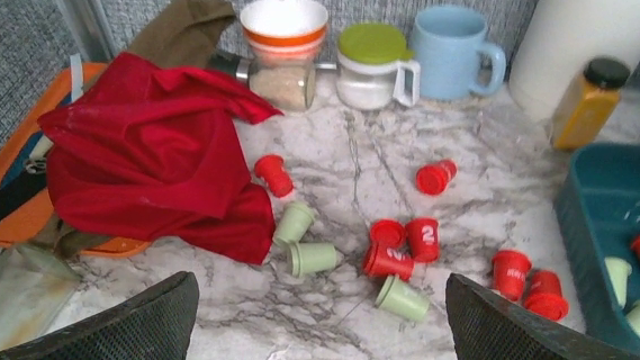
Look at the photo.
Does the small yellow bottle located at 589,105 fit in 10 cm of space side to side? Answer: yes
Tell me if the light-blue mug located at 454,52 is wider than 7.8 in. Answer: no
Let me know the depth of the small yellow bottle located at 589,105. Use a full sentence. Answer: In this image, the depth of the small yellow bottle located at 589,105 is roughly 48.4 cm.
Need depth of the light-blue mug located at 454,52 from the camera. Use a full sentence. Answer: The light-blue mug located at 454,52 sits 53.1 cm from the camera.
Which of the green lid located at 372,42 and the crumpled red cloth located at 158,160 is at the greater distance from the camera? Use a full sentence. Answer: Of the two, the green lid located at 372,42 and the crumpled red cloth located at 158,160, the farther is the green lid.
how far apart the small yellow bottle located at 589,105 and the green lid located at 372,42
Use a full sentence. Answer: A straight line from the small yellow bottle located at 589,105 to the green lid located at 372,42 would be 25.8 cm long.
